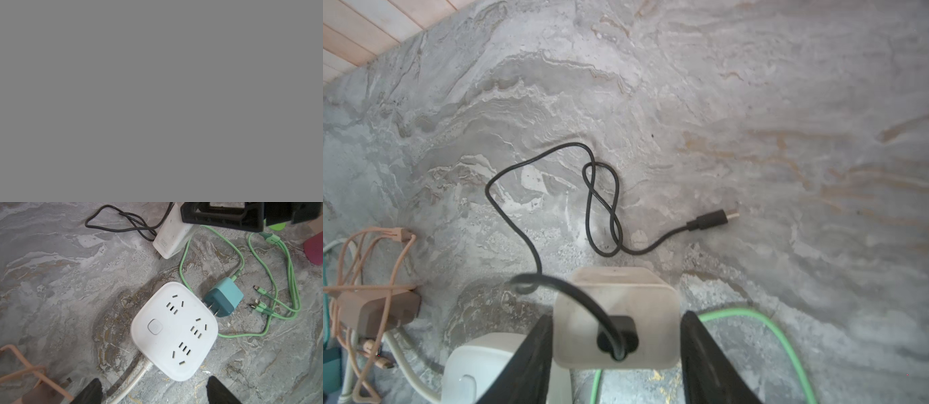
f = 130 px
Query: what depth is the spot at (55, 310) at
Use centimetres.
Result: about 16.3 cm
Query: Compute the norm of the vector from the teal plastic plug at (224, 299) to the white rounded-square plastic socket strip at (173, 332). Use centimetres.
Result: about 9.3 cm
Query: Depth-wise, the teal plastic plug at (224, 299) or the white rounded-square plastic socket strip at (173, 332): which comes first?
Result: the white rounded-square plastic socket strip
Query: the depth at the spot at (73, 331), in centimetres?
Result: about 16.3 cm
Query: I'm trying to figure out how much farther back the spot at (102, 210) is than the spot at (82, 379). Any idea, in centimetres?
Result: about 5.5 cm
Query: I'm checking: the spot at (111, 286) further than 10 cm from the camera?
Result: yes
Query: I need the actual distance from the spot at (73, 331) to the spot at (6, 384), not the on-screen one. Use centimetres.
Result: about 8.1 cm
